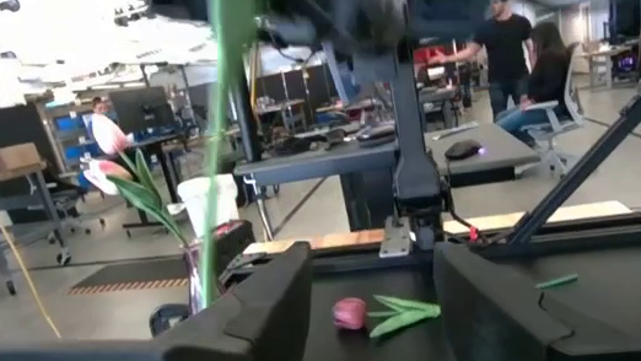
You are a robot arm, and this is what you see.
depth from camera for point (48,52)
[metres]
4.873
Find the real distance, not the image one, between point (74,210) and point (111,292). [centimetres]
238.2
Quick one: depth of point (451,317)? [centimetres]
8.9
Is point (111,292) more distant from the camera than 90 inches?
Yes
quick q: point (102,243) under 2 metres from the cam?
No
